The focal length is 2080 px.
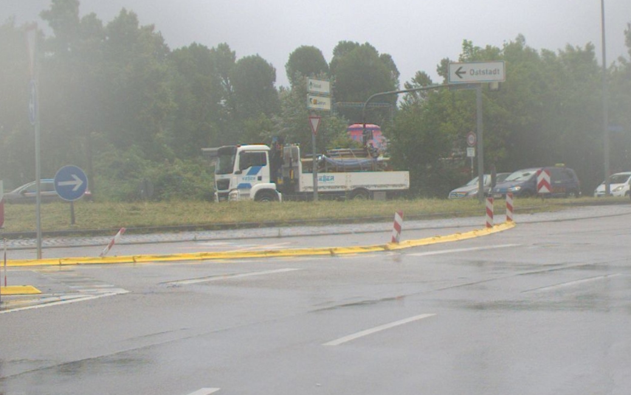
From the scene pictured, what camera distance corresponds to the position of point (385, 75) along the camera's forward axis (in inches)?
1796

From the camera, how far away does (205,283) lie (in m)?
23.4

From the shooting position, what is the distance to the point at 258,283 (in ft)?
76.7

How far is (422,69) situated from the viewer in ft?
151

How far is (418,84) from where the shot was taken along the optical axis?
150 ft

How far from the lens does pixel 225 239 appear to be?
33.0m

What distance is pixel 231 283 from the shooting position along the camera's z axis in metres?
23.3

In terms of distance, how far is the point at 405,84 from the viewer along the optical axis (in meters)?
45.8

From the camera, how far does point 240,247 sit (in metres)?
31.3
